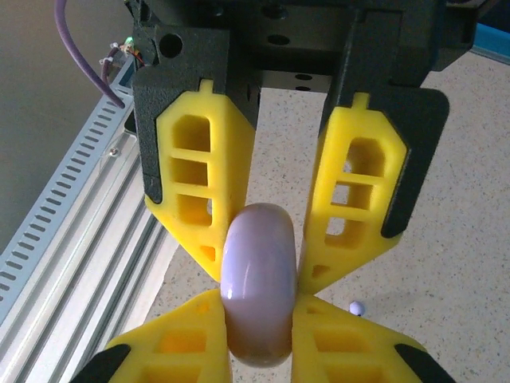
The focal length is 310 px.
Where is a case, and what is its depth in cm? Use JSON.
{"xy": [256, 230], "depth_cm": 8.4}
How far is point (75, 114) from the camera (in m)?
0.397
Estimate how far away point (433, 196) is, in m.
0.403
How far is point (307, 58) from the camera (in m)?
0.101
